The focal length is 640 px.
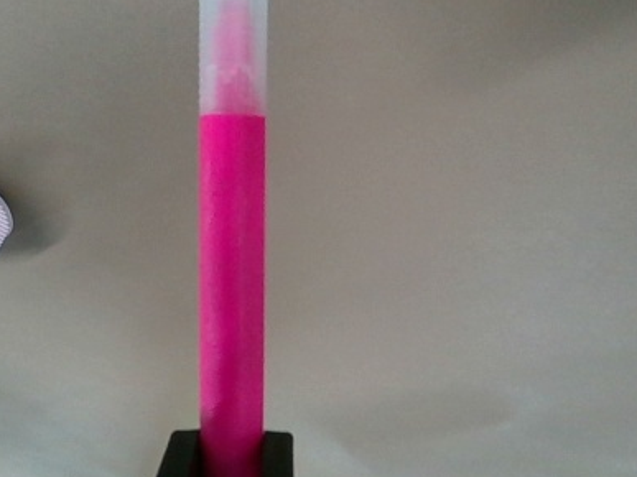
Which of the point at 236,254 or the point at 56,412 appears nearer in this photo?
the point at 236,254

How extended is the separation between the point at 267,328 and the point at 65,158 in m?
0.21

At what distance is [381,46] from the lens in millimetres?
319

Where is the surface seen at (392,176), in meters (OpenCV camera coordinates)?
(0.043, -0.036, 0.379)

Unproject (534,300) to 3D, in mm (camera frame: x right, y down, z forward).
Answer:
(145, 42, 441)

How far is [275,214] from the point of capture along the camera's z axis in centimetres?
41.7

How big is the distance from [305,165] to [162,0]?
12.3 cm

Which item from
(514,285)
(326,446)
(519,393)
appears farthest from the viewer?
(326,446)

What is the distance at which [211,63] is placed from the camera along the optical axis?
13.6cm

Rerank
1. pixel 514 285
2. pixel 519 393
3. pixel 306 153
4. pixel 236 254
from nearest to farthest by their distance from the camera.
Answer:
1. pixel 236 254
2. pixel 306 153
3. pixel 514 285
4. pixel 519 393

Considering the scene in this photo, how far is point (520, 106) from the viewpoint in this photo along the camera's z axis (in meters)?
0.33

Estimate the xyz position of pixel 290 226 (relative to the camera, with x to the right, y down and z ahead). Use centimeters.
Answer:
(-1.9, -0.8, 42.3)

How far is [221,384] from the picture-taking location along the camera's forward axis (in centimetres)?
14.2

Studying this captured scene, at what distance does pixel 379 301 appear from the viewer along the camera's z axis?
1.534 ft

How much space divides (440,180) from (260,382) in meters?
0.25

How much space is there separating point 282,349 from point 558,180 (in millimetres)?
269

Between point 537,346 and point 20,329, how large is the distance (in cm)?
45.2

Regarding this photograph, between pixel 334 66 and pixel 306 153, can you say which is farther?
pixel 306 153

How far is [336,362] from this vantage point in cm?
53.7

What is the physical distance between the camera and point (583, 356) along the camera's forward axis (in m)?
0.48

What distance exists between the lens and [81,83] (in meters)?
0.36

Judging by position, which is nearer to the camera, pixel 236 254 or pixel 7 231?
pixel 236 254

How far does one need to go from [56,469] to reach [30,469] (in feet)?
0.17
